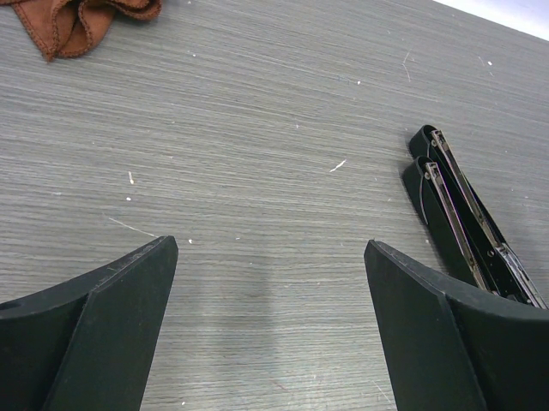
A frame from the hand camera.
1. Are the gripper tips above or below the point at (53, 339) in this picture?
above
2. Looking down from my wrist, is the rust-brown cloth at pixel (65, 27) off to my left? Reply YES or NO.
YES
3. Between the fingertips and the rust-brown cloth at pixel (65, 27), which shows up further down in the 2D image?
the fingertips
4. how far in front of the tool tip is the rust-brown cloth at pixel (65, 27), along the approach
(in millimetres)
200mm
